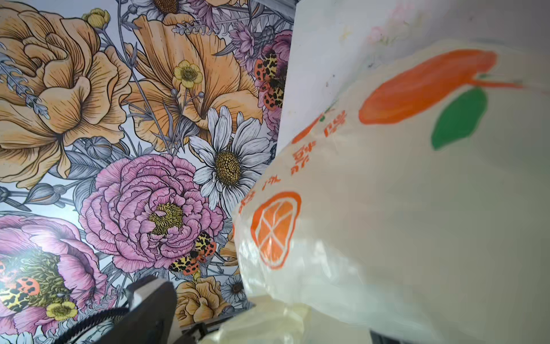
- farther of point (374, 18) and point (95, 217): point (95, 217)
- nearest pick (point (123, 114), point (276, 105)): point (123, 114)
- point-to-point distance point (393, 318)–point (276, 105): 60.5 centimetres
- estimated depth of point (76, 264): 50.0 centimetres
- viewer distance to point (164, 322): 8.3 centimetres
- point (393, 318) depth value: 7.1 centimetres
